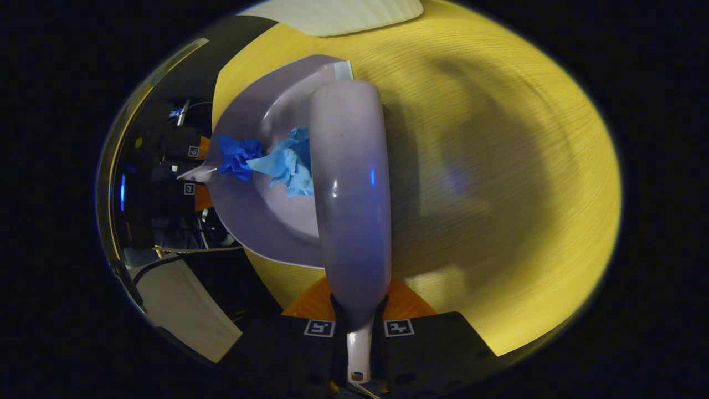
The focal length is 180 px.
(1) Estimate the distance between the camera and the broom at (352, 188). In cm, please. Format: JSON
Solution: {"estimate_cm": 8.0}
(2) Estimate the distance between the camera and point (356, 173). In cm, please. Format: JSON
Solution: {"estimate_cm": 7.8}
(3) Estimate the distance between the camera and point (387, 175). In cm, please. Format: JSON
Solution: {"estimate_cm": 8.5}
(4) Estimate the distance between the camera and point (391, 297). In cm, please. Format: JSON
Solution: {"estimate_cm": 9.9}
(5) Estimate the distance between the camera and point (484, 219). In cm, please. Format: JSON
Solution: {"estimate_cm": 10.3}
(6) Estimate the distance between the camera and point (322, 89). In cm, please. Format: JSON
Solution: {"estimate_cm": 7.1}
